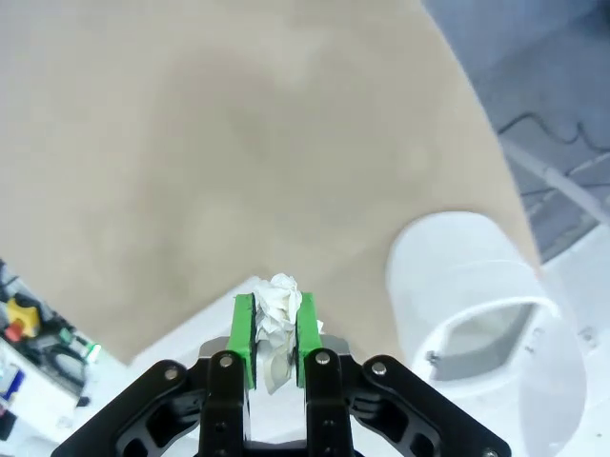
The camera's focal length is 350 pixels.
Input: distance camera the bin @ (468, 286)
(Unit: metres)
Output: 0.239
Input: Which of the two, the spot at (561, 137) or the crumpled white paper wad @ (276, 293), is further from the camera?
Output: spot at (561, 137)
Input: What depth does the camera see the spot at (425, 242) at? (Unit: metres)
Output: 0.307
Input: I want to know how far the spot at (317, 151) is from the camera. (Unit: metres)
Output: 0.301
Input: So how far is the crumpled white paper wad @ (276, 293) from the bin @ (468, 286)? (Unit: metres)
Output: 0.164
Input: Okay, the spot at (199, 52) versus the spot at (559, 44): which one's closer to the camera?
Output: spot at (199, 52)
Input: If you measured straight from the spot at (152, 79) to the spot at (561, 137) with a ruler, what would you get? (Unit: metres)
Output: 1.547
Input: Along the viewing direction, how far away is the spot at (152, 79)? (Unit: metres)
Output: 0.261
